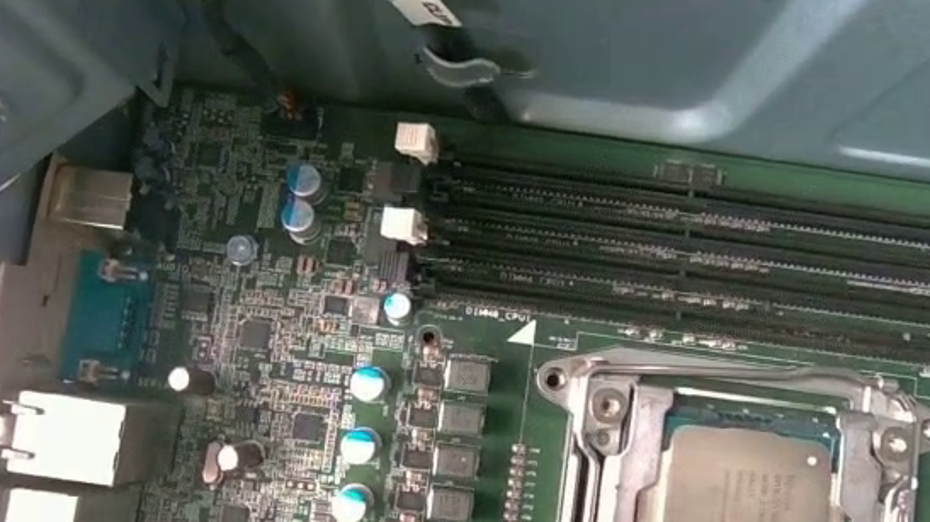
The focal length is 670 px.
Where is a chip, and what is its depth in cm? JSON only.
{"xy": [465, 374], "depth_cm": 16.2}
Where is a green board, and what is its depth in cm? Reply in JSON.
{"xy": [223, 167], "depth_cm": 17.3}
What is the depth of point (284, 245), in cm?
17.2
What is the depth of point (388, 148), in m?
0.17
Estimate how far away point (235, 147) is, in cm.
17.4
